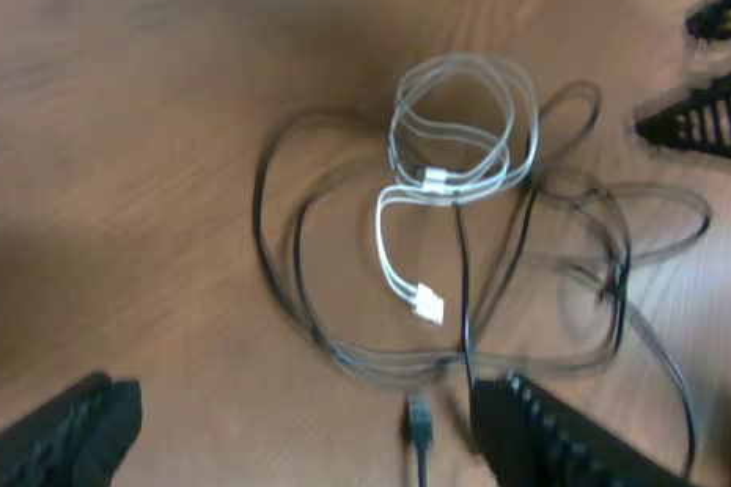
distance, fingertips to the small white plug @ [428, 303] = 291 millimeters.
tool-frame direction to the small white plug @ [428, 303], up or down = Down.
